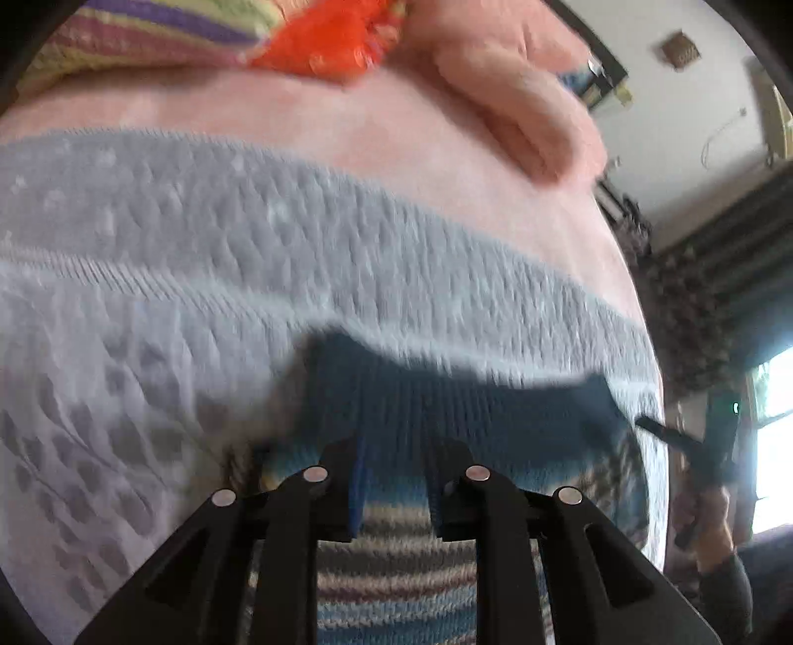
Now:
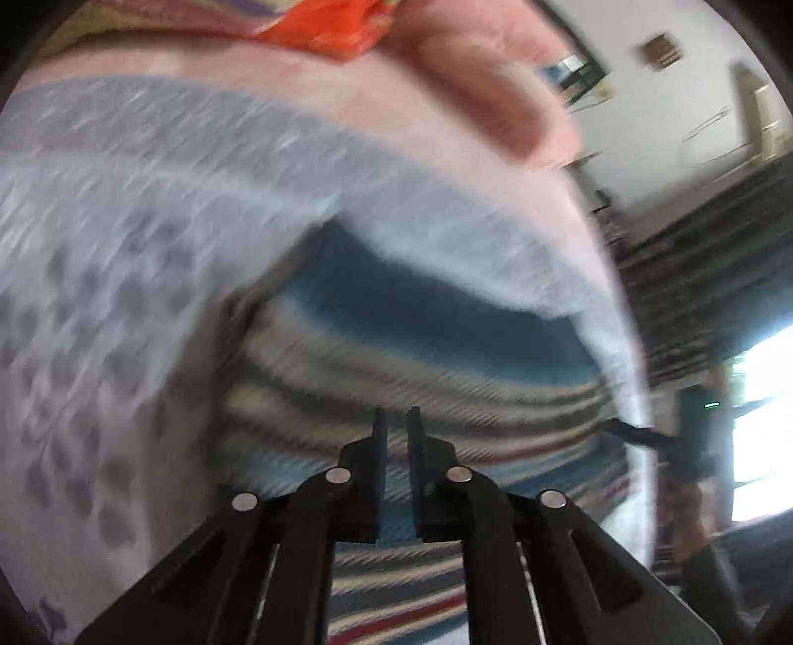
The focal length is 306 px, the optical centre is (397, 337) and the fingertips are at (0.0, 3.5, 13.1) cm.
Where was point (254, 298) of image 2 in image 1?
[256, 442]
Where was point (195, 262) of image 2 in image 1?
[184, 393]
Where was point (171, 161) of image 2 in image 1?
[145, 252]
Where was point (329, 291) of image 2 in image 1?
[341, 412]
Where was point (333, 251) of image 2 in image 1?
[338, 365]
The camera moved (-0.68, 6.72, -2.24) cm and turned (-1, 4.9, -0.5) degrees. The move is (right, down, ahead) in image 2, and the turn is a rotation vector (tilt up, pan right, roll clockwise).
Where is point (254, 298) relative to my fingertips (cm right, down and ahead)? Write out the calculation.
Match in image 1: (256, 442)
Lens distortion: too large to triangulate
Depth by eye ≈ 15.2 cm
Right of the camera ≈ -7.8 cm
Down from the camera ≈ -2.1 cm
From the fingertips = (right, down, depth) − fingertips = (-7.8, -2.1, 15.2) − (0.0, 3.5, 13.1) = (-7.8, -5.6, 2.1) cm
Is that point where the fingertips would close? no
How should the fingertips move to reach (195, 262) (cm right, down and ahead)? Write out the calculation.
Match in image 1: (184, 393)
Lens distortion: too large to triangulate
Depth by eye ≈ 13.8 cm
Right of the camera ≈ -11.1 cm
Down from the camera ≈ -4.1 cm
From the fingertips = (right, down, depth) − fingertips = (-11.1, -4.1, 13.8) − (0.0, 3.5, 13.1) = (-11.1, -7.6, 0.7) cm
Is that point where the fingertips would close? no
